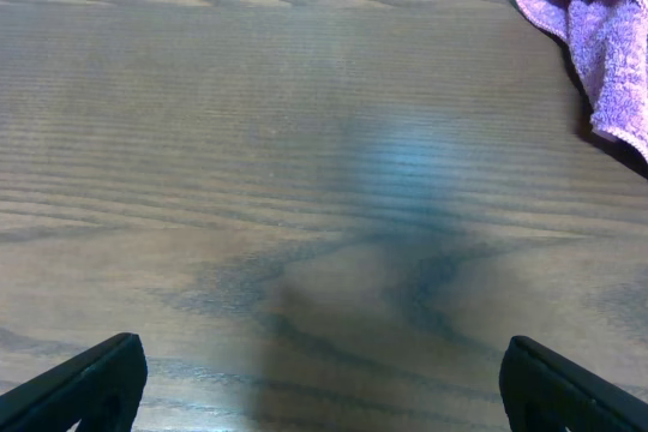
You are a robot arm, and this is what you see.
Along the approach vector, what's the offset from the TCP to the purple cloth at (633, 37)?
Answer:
about 18.4 centimetres
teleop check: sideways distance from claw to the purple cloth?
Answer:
right: 18.7 centimetres
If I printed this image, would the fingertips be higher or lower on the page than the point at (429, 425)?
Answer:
higher
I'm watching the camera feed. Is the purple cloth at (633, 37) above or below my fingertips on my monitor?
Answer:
above
